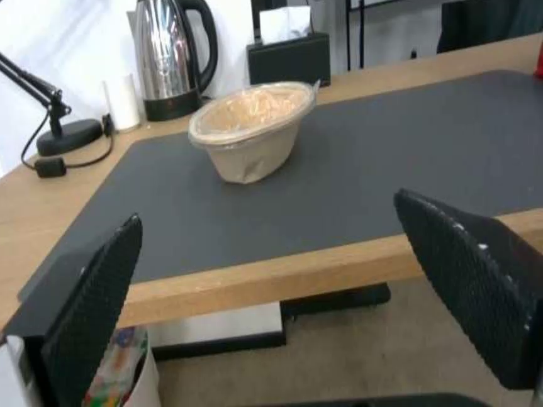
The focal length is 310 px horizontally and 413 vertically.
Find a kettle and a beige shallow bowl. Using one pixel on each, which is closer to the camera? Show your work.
Kettle: pixel (172, 82), depth ≈ 72.3 cm
Beige shallow bowl: pixel (238, 137), depth ≈ 31.9 cm
Compare the depths: 31.9 < 72.3
Closer to the camera: beige shallow bowl
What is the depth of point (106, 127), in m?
0.740
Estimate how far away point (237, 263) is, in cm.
25.5
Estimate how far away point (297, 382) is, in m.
1.089
